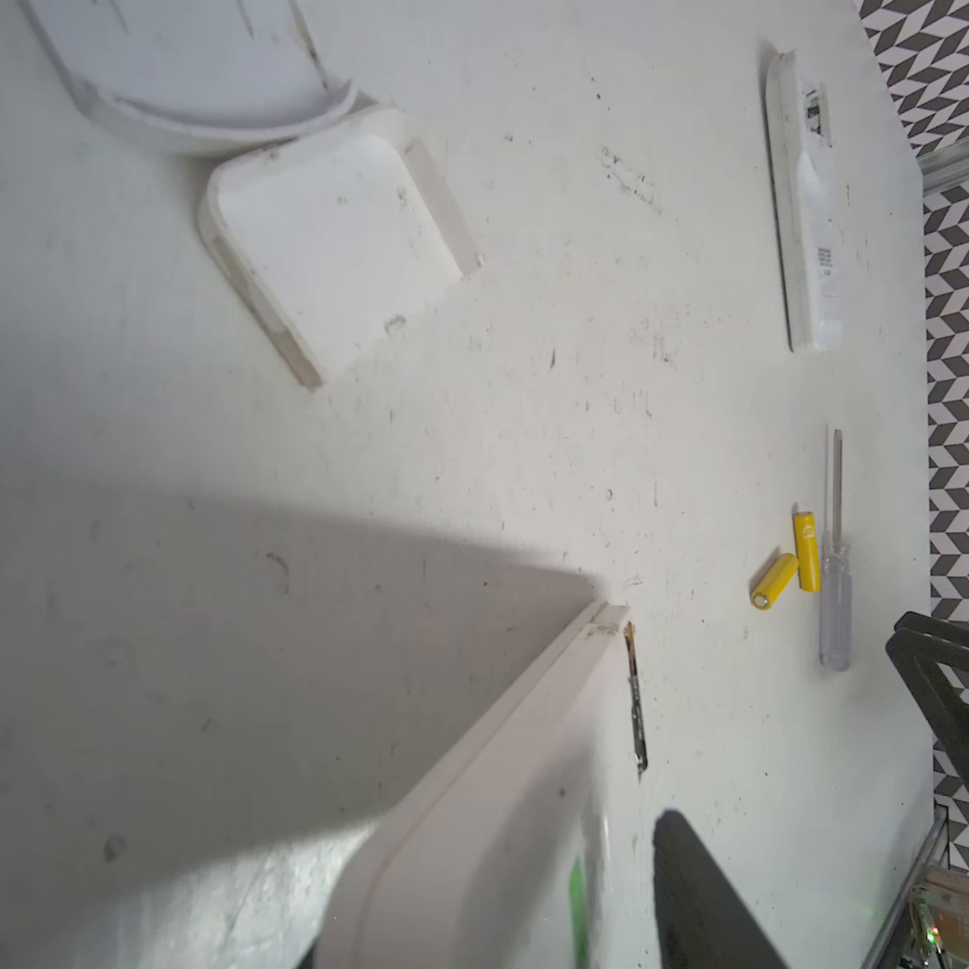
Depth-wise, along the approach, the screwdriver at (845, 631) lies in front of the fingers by 230 mm.
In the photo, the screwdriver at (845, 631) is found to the right of the gripper.
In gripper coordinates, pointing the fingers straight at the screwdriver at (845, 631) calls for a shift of 212 mm to the right and 130 mm down.
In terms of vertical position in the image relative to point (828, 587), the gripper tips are further down.
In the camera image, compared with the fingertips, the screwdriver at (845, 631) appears higher.
